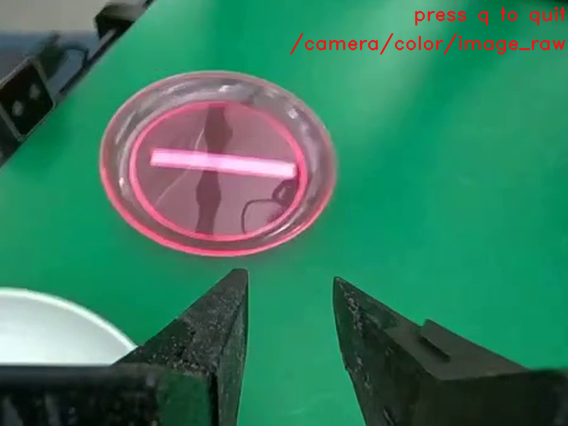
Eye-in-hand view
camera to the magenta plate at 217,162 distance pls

That's 0.277 m.

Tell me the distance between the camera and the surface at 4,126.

0.242 m, roughly.

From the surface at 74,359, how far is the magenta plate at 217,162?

0.152 m

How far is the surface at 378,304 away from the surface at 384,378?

0.015 m or so.

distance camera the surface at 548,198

Roughly 0.315 m from the viewpoint.

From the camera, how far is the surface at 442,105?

It's about 0.358 m away.

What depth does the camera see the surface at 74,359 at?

Maybe 0.181 m.

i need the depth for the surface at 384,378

Somewhere near 0.076 m.

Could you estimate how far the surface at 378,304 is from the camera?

Close to 0.084 m.

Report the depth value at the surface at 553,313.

Somewhere near 0.259 m.

